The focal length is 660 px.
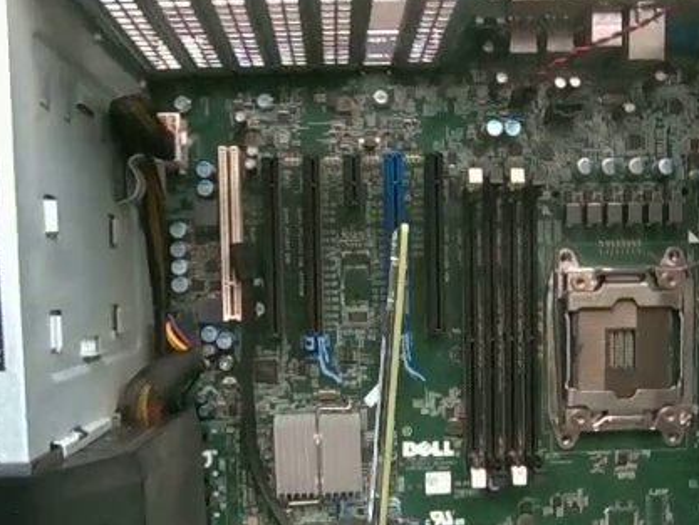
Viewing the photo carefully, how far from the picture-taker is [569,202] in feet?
1.123

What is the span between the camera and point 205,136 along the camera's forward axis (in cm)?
34.2

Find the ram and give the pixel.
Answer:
(391, 416)

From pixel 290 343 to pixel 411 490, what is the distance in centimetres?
10.0

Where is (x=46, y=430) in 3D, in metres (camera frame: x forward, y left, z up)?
(0.204, 0.097, -0.053)

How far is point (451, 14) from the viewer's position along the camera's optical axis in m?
0.275

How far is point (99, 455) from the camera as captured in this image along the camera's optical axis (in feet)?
0.709

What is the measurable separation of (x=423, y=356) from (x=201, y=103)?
17.2cm

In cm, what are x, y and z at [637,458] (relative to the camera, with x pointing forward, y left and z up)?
(33.9, -15.1, -10.3)

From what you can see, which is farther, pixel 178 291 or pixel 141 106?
pixel 178 291

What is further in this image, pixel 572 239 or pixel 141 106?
pixel 572 239

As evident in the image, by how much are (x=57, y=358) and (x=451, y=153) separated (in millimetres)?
214

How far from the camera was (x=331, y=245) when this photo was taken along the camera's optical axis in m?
0.341

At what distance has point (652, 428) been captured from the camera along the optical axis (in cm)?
33.5

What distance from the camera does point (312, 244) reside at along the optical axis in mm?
331

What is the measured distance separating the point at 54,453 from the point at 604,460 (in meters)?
0.268

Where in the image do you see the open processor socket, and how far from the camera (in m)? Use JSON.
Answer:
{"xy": [621, 351], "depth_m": 0.338}

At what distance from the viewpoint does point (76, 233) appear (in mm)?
242

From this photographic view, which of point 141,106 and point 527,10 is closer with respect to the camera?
point 141,106
